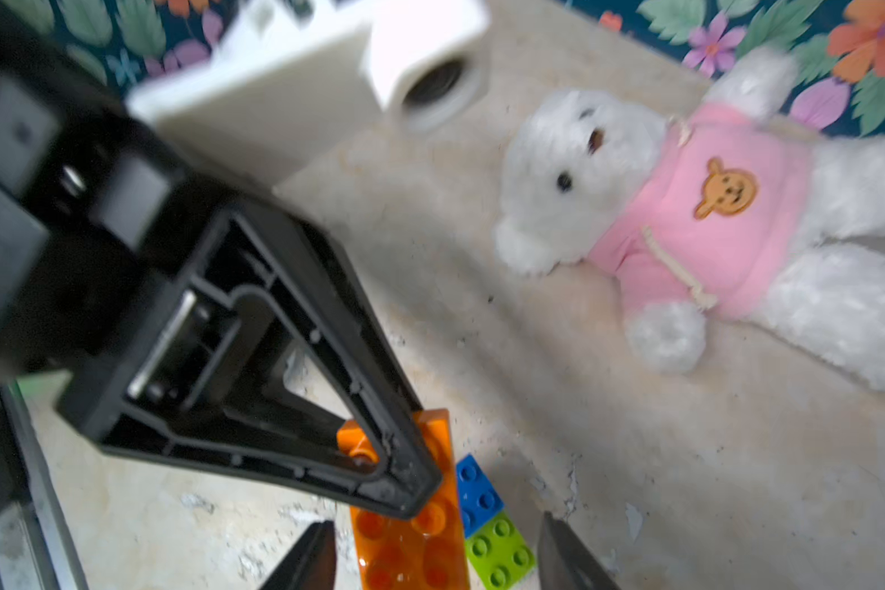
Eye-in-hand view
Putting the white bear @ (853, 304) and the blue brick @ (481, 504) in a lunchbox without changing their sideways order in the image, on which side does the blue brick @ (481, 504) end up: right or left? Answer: left
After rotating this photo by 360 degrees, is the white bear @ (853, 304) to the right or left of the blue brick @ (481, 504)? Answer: right
